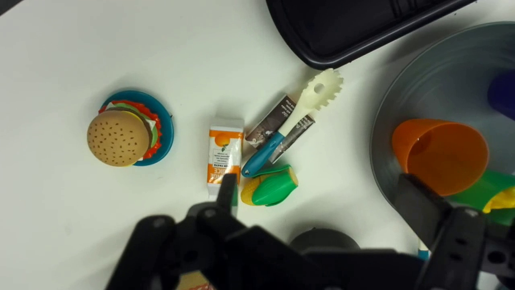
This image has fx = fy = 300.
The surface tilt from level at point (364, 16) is 1°.
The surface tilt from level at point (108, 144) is 2°.
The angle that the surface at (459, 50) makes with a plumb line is 63°.
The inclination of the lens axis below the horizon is 72°.
